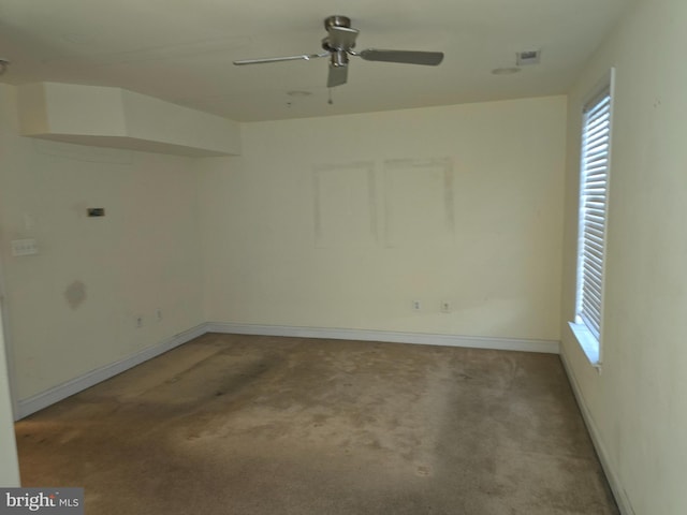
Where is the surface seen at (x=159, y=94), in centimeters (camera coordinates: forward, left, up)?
(366, 157, 138)

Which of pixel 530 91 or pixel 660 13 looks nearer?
pixel 660 13

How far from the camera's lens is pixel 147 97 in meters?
3.68

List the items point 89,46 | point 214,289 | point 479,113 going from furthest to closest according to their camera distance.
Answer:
point 214,289 > point 479,113 > point 89,46

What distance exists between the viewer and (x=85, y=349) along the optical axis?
3883 mm

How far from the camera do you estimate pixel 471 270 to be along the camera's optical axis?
14.9 ft

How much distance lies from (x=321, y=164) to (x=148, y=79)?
2088 millimetres

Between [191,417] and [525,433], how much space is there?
242 cm

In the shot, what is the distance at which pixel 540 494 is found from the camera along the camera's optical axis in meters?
2.32

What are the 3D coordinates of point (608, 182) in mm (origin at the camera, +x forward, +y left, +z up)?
(2467, -1517, 428)

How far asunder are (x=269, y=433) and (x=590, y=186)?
2.88 metres

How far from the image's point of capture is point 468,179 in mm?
4441

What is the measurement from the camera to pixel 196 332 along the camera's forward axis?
212 inches

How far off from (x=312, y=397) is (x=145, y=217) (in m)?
2.61

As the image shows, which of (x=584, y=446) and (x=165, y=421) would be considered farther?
(x=165, y=421)

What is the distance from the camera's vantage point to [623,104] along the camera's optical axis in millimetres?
2256

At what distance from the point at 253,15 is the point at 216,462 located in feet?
8.48

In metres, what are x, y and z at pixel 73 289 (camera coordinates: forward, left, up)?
(3.76, 2.36, -0.28)

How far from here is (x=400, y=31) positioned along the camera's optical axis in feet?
8.10

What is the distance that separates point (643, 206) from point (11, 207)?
13.4 feet

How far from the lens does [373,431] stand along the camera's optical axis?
300 cm

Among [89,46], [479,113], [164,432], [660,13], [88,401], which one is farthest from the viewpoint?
[479,113]

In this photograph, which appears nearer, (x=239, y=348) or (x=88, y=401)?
(x=88, y=401)
